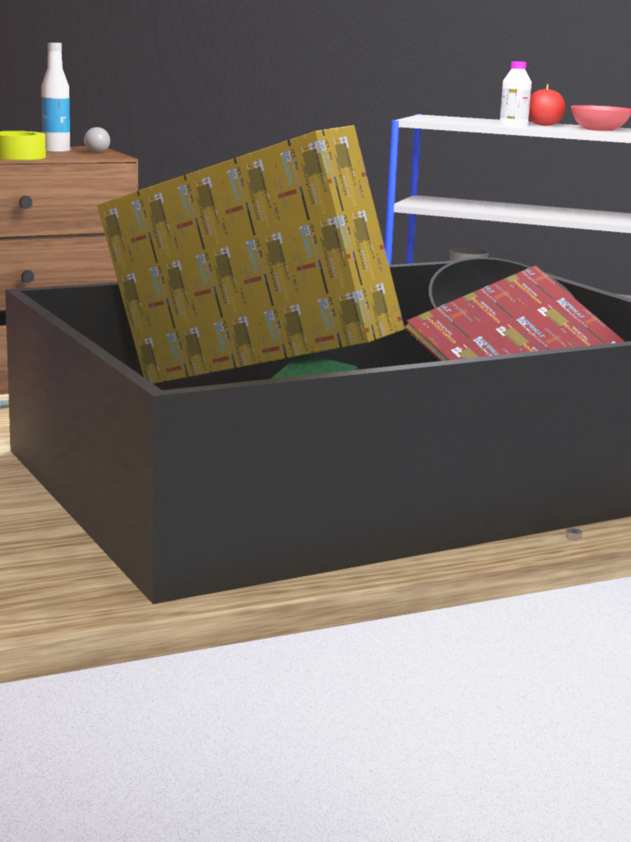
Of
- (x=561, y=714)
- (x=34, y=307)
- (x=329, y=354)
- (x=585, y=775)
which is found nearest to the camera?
(x=34, y=307)

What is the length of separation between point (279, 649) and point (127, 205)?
1275 mm

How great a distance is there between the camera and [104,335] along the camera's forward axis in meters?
1.37

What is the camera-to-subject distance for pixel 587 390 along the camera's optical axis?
1190 mm

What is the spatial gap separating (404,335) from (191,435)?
1.923 feet

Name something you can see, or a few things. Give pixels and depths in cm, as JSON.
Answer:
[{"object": "box", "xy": [253, 259], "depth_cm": 122.0}]

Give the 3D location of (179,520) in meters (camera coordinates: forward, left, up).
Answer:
(1.028, 0.105, -0.077)

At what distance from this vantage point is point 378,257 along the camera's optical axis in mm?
1187

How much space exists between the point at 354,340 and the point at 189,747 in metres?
1.10

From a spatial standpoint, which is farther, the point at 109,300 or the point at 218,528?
the point at 109,300

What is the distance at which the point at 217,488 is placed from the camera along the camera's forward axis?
3.399 ft

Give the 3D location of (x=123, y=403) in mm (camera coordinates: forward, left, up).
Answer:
(1047, 152, 14)

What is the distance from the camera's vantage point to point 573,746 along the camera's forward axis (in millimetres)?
2128

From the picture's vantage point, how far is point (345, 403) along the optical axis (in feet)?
3.51

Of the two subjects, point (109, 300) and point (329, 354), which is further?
point (329, 354)

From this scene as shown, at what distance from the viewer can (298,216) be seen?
3.854 ft

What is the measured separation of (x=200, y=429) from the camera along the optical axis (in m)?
1.01

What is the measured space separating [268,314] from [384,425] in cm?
19.5
